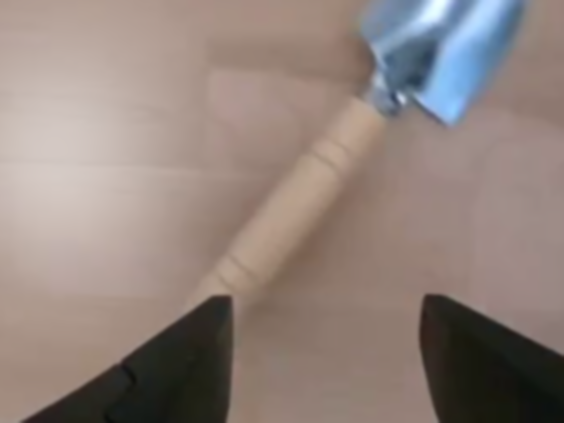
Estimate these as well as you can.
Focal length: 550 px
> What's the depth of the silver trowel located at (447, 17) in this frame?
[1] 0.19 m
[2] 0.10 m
[1]
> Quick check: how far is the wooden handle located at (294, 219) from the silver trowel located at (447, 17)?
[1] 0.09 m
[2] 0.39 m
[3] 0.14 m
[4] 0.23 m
[1]
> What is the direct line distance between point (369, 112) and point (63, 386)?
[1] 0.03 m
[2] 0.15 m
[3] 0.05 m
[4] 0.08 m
[2]
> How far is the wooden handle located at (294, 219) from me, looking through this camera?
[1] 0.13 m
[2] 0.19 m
[2]
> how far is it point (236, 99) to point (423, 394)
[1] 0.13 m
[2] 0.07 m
[1]
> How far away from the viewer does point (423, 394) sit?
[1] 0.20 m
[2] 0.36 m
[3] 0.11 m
[1]
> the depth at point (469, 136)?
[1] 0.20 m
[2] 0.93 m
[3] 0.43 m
[1]
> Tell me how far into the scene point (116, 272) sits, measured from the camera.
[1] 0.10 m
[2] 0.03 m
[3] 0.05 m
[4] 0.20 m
[4]
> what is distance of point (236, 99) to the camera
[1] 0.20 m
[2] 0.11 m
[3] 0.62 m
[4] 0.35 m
[1]
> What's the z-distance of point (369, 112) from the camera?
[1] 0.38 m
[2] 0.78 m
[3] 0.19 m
[3]
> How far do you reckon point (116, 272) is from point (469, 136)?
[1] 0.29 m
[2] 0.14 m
[2]
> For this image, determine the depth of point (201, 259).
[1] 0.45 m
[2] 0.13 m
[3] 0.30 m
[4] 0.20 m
[4]
